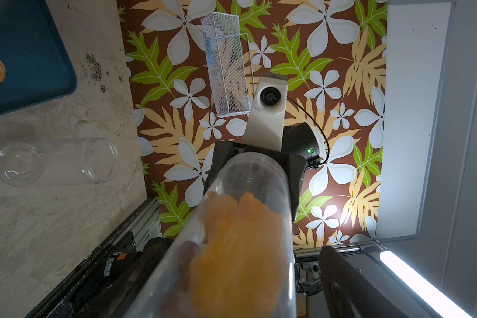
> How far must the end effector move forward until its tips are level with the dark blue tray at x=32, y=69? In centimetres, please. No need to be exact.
25 centimetres
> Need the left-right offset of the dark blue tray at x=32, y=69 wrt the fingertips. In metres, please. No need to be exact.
left: 0.33 metres
